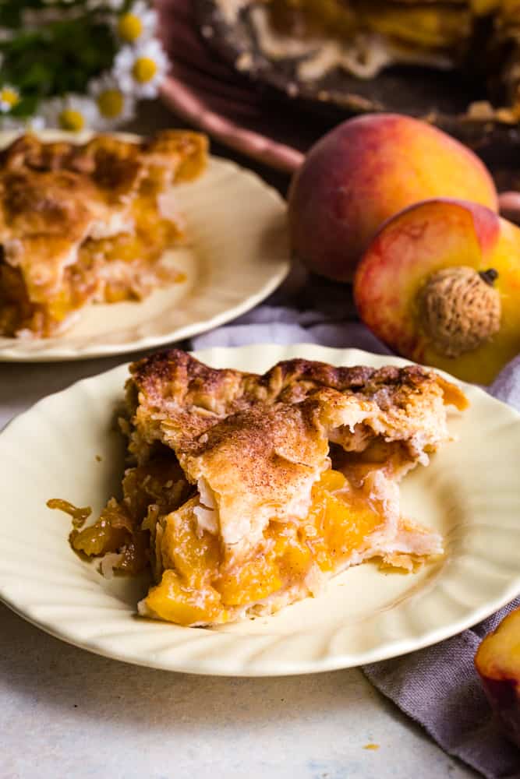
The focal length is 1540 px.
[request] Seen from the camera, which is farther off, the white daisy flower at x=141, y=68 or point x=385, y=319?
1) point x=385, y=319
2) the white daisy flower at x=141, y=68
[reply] 2
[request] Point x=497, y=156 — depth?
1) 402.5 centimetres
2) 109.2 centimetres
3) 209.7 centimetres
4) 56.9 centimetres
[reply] 4
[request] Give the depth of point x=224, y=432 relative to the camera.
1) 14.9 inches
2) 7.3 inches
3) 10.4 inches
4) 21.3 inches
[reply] 1
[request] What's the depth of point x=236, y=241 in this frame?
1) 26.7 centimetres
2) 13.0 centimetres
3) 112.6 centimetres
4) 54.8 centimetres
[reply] 4
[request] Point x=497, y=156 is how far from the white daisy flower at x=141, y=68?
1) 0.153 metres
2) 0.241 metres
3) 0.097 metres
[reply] 1
